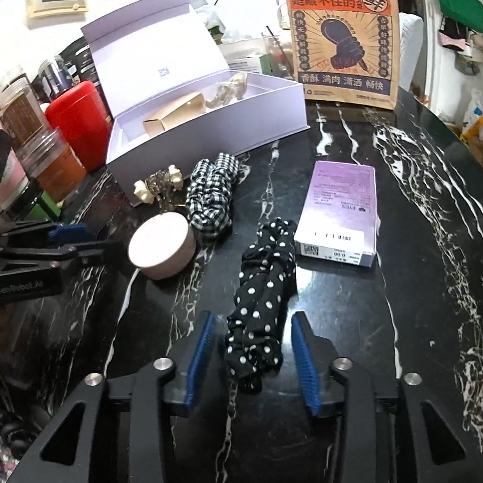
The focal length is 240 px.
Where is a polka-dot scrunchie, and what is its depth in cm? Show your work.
Pixel: (267, 266)
Edges: (234, 295), (281, 302)
Span in pixels = sqrt((281 - 234)**2 + (302 - 295)**2) = 48 px
Actual span ~ 2.5 cm
Depth = focal length * actual span / span in pixels = 240 * 2.5 / 48 = 12.5 cm
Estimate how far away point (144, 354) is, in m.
0.133
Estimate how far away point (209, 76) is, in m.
0.333
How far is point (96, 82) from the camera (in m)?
0.305
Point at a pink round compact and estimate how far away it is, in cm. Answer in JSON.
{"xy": [163, 245], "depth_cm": 15.5}
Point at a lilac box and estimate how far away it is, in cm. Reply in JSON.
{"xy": [336, 228], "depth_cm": 14.1}
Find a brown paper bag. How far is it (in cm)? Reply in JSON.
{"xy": [340, 59], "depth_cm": 23.4}
